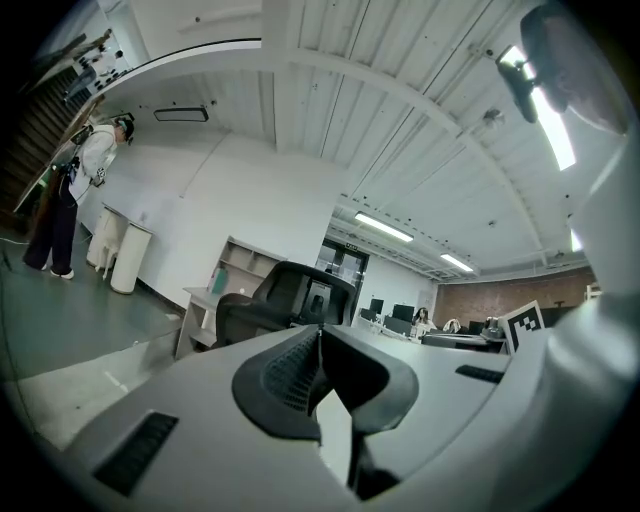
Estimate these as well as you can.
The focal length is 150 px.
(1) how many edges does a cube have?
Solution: A cube has 12 edges.
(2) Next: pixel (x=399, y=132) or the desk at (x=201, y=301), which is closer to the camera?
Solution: The desk at (x=201, y=301).
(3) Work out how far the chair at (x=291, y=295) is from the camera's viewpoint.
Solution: Around 1.5 ft.
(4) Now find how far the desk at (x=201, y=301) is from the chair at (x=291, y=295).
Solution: Around 3.6 ft.
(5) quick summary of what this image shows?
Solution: A fisheye view of an office-like room from over a pale surface, with black gripper fingers in front, a dark mesh chair behind them and a person standing off to the left.
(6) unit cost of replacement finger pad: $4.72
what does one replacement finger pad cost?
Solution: One replacement finger pad costs $4.72.
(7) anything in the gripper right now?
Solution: No, it looks empty.
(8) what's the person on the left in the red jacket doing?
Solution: The jacket is white, not red; they're standing looking down.
